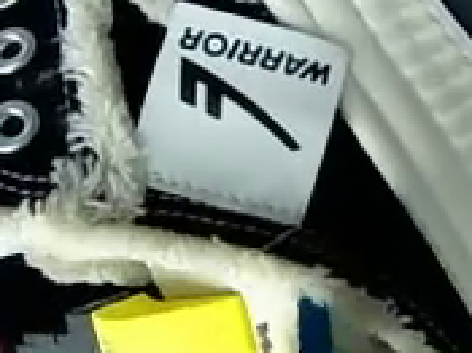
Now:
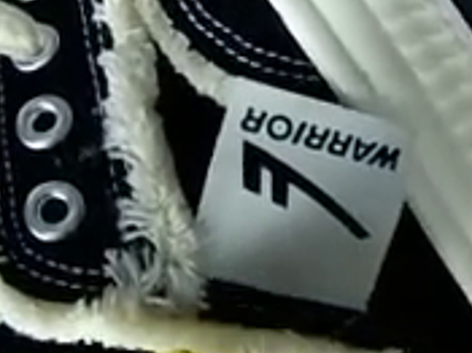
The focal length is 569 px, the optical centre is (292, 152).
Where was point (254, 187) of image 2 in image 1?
[190, 99]
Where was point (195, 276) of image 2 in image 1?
[132, 182]
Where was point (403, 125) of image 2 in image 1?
[338, 45]
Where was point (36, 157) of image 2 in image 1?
[0, 81]
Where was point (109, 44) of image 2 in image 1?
out of view
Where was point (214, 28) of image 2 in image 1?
out of view
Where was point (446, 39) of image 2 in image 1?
out of view
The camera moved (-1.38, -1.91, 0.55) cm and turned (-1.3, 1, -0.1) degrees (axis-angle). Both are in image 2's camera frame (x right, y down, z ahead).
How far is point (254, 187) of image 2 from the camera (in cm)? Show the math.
Match in image 1: (190, 99)
Lens distortion: small
Without the rotation = (190, 99) rotated by (1.3, -1, 0.1) degrees = (180, 86)
Disparity in y = 86 - 187 = -101 px
Pixels from centre = 86 - 152 = -66 px
Depth = (focal length · move down - pixels from centre · move ahead) / disparity = (569 · (-1.91) - (-66) · 0.55) / (-101) = (-1086.79 - (-36.3)) / (-101) = -1050.49 / (-101) = 10.4 cm
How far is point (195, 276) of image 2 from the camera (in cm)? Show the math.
Match in image 1: (132, 182)
Lens distortion: small
Without the rotation = (132, 182) rotated by (1.3, -1, 0.1) degrees = (121, 169)
Disparity in y = 169 - 276 = -107 px
Pixels from centre = 169 - 152 = 17 px
Depth = (focal length · move down - pixels from centre · move ahead) / disparity = (569 · (-1.91) - 17 · 0.55) / (-107) = (-1086.79 - 9.35) / (-107) = -1096.14 / (-107) = 10.2 cm
